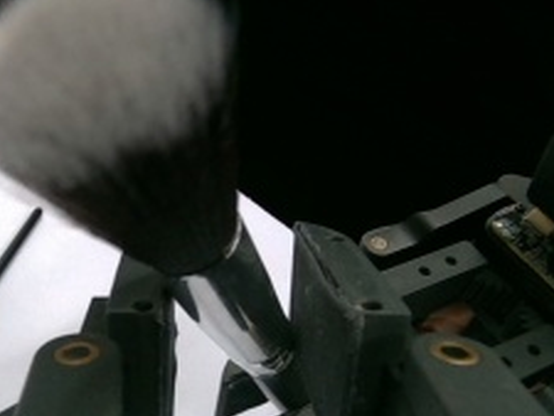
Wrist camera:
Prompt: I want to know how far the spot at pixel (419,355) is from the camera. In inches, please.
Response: Looks like 2.9 in.

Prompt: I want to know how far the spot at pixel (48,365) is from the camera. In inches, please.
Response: Looks like 2.5 in.

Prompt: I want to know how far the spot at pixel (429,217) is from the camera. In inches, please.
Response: Looks like 6.9 in.

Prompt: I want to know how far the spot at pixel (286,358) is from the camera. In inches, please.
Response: Looks like 4.3 in.

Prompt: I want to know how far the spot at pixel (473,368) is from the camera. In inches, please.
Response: Looks like 2.8 in.

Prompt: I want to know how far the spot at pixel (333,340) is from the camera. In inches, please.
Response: Looks like 3.3 in.

